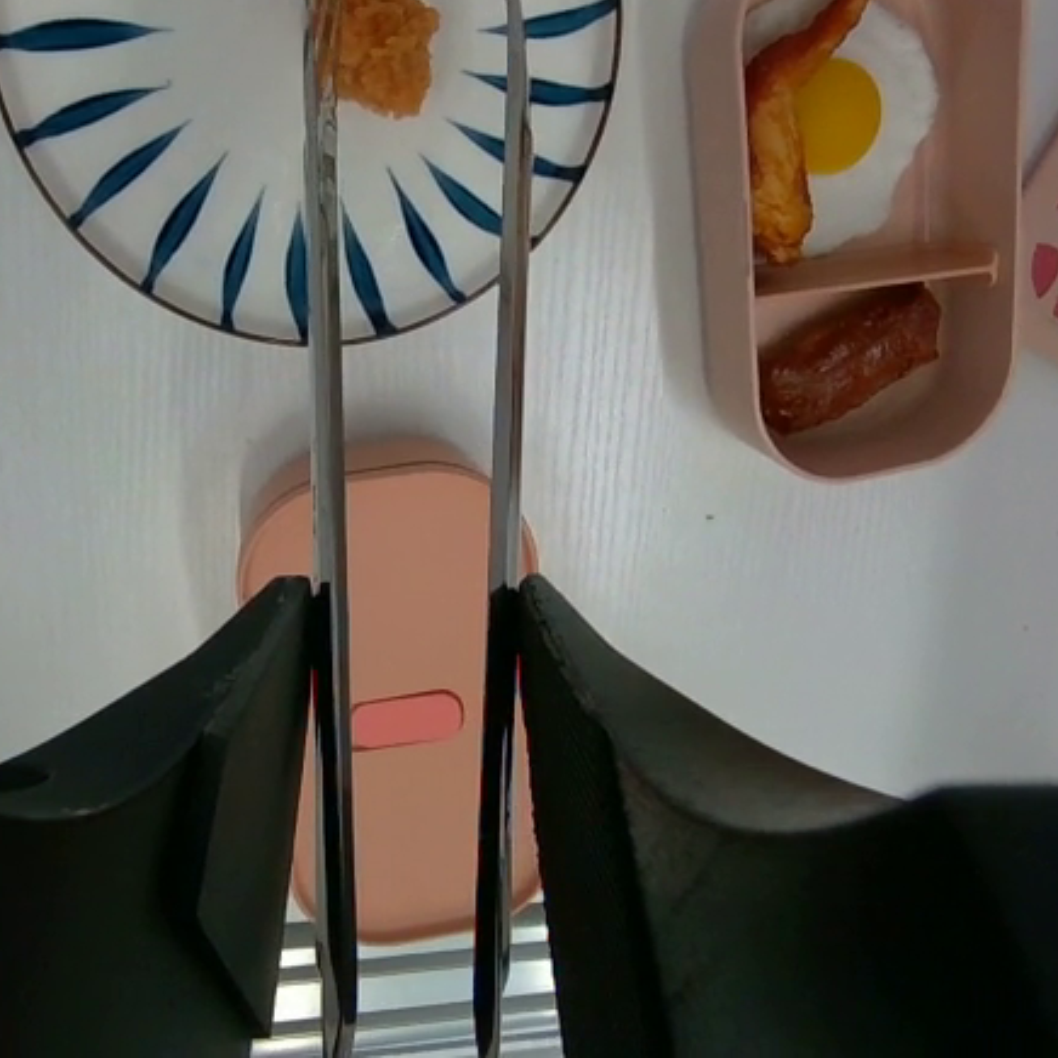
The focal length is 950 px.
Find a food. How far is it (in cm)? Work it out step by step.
Location: (862, 348)
Edges: (827, 314), (870, 399)
Span in pixels = √((870 - 827)² + (399 - 314)²) = 95 px
Actual span ≈ 3.6 cm
Distance from the camera = focal length · actual span / span in pixels = 950 · 3.6 / 95 = 36.0 cm
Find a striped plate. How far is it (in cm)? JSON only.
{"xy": [139, 13], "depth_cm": 29.9}
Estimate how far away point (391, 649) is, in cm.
32.9
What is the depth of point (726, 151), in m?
0.31
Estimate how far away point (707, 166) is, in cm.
32.9
